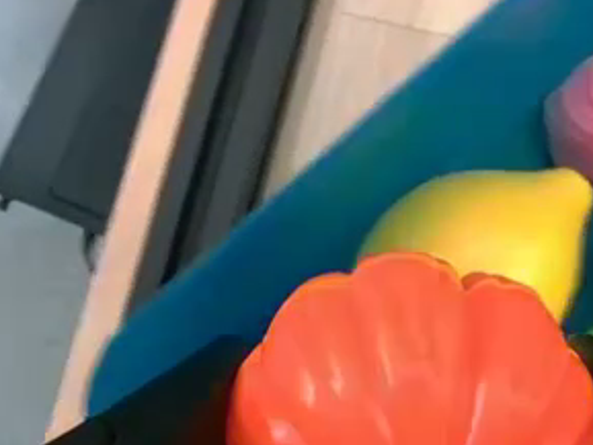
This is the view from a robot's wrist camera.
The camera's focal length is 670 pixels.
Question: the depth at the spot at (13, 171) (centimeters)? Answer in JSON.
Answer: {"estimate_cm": 54.9}

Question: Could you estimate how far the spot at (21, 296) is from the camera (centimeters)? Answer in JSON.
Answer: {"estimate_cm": 105.0}

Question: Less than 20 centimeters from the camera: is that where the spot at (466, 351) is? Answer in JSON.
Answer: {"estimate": true}

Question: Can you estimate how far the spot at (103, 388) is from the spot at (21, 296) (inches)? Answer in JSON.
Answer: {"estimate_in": 40.5}

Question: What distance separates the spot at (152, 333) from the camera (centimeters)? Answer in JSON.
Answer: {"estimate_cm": 10.2}

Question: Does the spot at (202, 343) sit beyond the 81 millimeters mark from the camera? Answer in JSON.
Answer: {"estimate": true}

